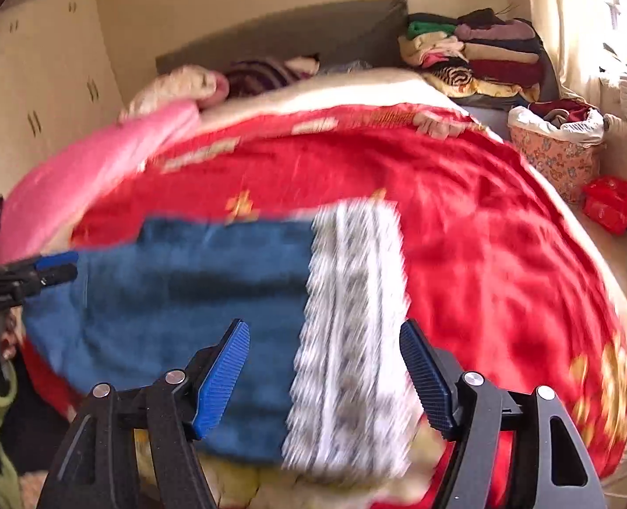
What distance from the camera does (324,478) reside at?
11.5 cm

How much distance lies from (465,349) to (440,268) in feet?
0.239

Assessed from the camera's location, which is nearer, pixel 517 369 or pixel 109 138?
pixel 517 369

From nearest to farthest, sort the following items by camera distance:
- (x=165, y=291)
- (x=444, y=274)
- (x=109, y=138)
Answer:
1. (x=444, y=274)
2. (x=165, y=291)
3. (x=109, y=138)

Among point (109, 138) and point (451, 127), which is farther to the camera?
point (109, 138)

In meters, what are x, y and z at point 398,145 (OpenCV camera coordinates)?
(0.120, -0.156, 0.351)

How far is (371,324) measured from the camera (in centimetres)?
16.9

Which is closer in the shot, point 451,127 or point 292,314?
point 292,314

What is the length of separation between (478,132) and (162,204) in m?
0.530

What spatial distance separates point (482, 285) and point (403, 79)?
1200 mm

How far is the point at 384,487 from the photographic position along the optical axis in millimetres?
101

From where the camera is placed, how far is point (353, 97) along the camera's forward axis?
757 mm

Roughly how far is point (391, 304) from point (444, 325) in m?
0.041

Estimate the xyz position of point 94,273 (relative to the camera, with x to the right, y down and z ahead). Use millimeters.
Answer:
(-262, 22, 245)

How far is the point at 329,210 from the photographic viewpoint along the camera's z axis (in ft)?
0.763

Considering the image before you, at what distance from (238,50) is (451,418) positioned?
2.363m

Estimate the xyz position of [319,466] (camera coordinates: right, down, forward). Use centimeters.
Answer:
(0.2, 11.4, 11.3)

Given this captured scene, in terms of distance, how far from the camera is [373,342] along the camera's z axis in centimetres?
16.1

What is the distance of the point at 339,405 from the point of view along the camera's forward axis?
137 millimetres

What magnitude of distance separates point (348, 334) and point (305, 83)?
1504 millimetres

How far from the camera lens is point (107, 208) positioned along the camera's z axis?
448 millimetres

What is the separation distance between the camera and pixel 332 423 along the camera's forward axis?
13.0 centimetres

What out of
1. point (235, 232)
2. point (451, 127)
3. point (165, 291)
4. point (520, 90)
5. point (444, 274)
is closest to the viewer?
point (444, 274)
